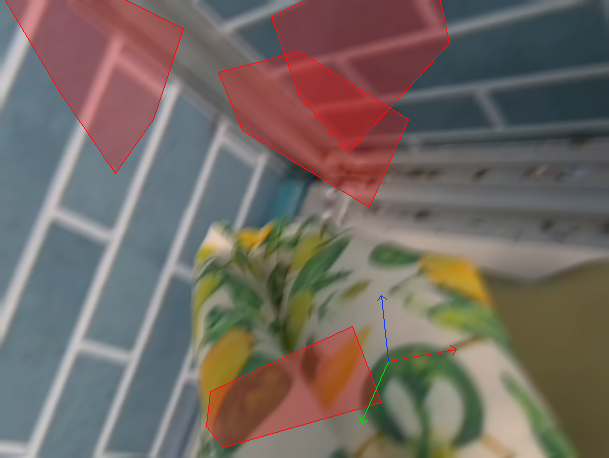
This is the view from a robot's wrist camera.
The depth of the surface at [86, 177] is 236 millimeters.
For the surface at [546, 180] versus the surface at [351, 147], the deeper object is the surface at [351, 147].
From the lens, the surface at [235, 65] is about 269 millimeters away.
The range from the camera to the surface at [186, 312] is 287 millimeters.
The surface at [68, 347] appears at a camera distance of 233 millimeters.
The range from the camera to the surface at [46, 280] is 223 millimeters.
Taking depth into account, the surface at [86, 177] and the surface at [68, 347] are 90 millimeters apart.
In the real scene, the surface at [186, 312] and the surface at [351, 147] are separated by 163 millimeters, point to point.
